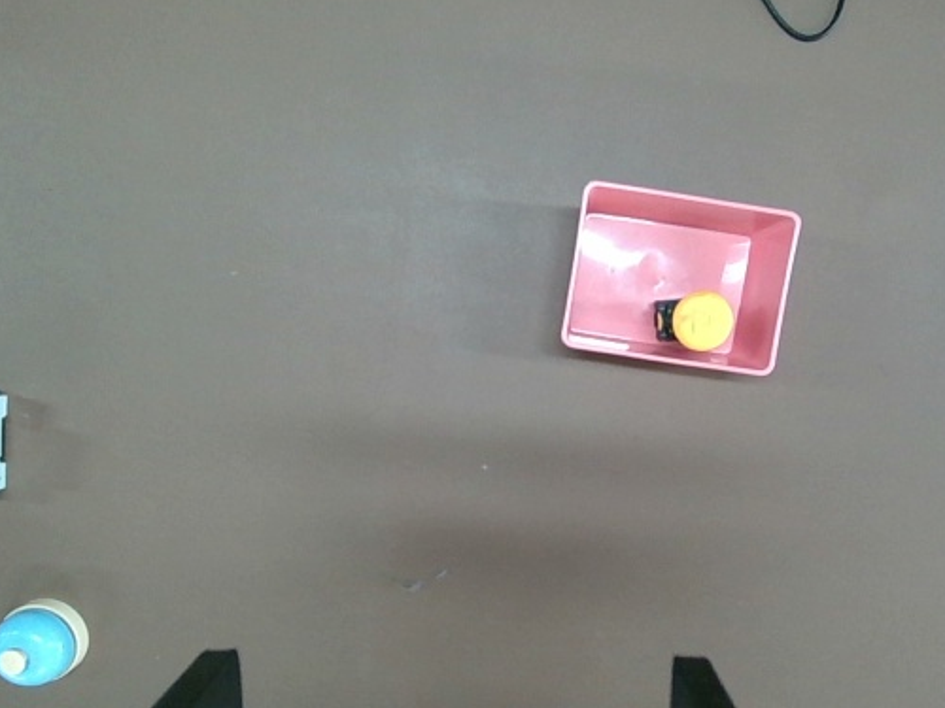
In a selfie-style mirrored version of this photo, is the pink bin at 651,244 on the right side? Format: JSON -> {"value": "no"}
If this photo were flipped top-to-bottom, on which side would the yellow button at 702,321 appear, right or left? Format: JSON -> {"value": "right"}
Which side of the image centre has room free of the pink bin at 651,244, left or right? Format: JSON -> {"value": "left"}
